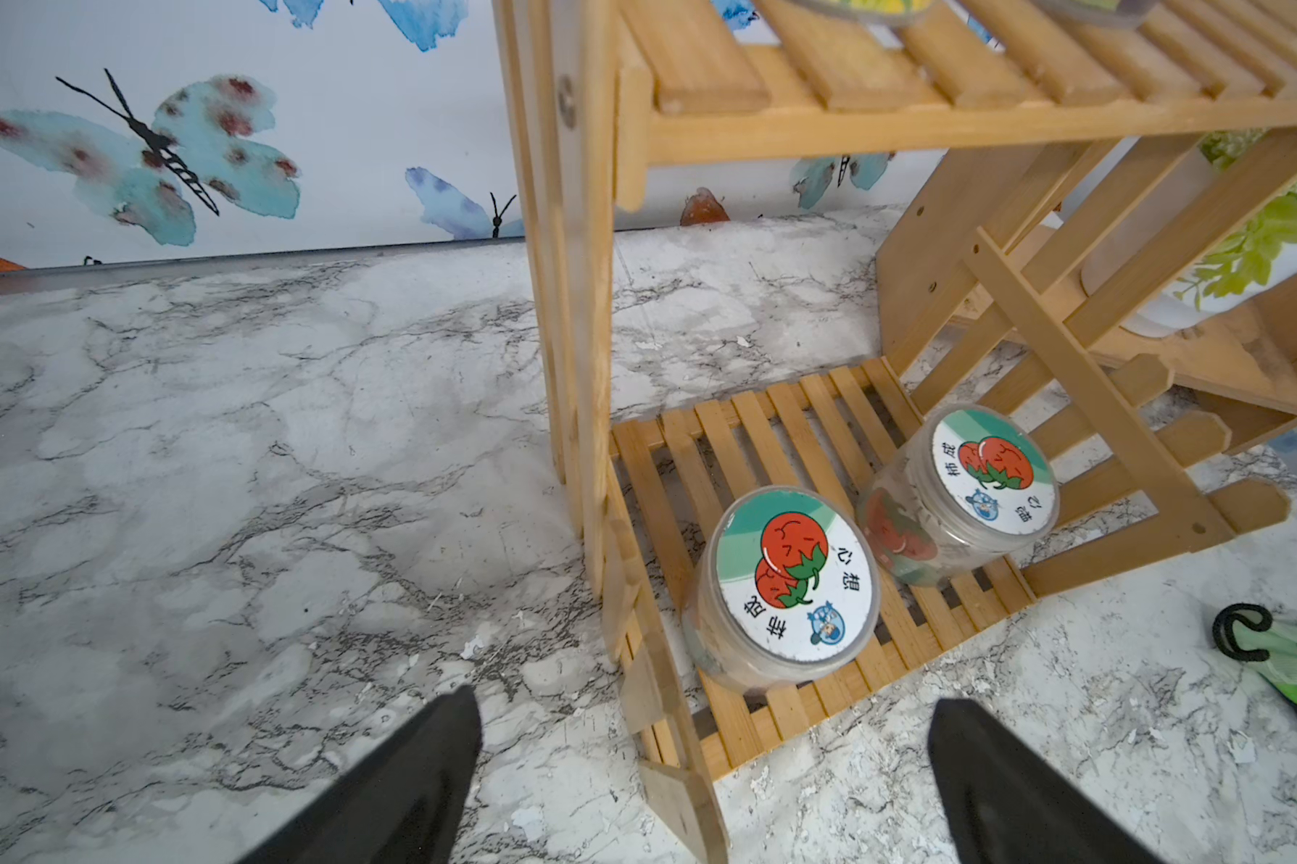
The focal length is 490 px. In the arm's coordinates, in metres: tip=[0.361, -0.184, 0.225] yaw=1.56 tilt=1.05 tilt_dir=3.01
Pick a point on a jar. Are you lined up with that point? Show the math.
Jar: pixel (780, 611)
Going straight down, the gripper lands at: (626, 758)
Offset right in the image: about 0.055 m
Offset up in the image: about 0.049 m
Image right, in the arm's axes = (cos(yaw), sin(yaw)) = (cos(1.56), sin(1.56)) = (0.011, 1.000)
Image up, in the arm's axes = (-sin(yaw), cos(yaw)) = (-1.000, 0.011)
Move = offset right * image right + offset up * image up = 0.055 * (0.011, 1.000) + 0.049 * (-1.000, 0.011) = (-0.048, 0.056) m
New position = tip + move = (0.361, -0.184) + (-0.048, 0.056) = (0.313, -0.128) m
Length of the move = sqrt((-0.048)^2 + 0.056^2) = 0.074 m
Lined up (within 0.02 m)? 0.074 >= 0.02, so no
